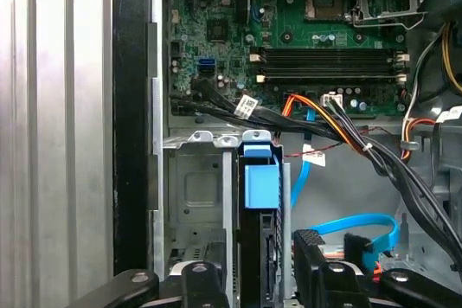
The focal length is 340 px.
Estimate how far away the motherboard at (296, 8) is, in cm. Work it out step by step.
True size: about 24.2 cm
Edge pixels: (172, 6), (417, 10)
Apparent size = sqrt((417 - 172)^2 + (10 - 6)^2) = 245 px
Distance = focal length * true size / apparent size = 340 * 24.2 / 245 = 33.6 cm
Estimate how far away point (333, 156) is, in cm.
37.1
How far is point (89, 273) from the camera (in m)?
0.361
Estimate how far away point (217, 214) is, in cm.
36.3
